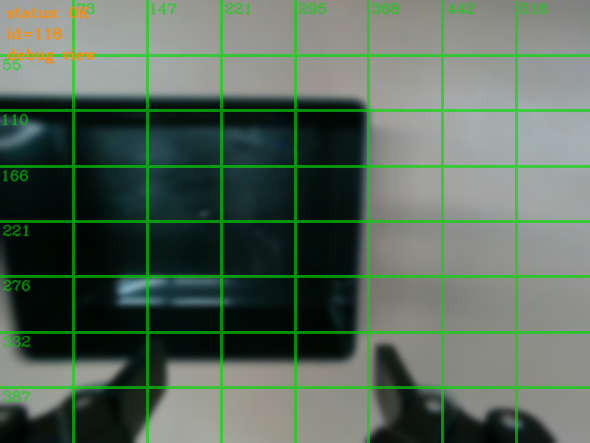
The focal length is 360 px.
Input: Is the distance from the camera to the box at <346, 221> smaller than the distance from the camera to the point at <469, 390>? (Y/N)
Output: Y
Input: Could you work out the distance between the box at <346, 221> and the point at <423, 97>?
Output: 0.159 meters
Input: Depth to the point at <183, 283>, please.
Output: 0.429 meters
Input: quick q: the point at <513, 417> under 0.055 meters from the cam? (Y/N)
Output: N
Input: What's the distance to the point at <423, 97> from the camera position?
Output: 0.383 meters
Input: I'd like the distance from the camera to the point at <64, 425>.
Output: 0.096 meters
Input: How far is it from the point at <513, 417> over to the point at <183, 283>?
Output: 0.387 meters
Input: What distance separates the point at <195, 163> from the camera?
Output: 0.394 meters
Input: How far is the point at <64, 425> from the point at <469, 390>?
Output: 0.508 meters
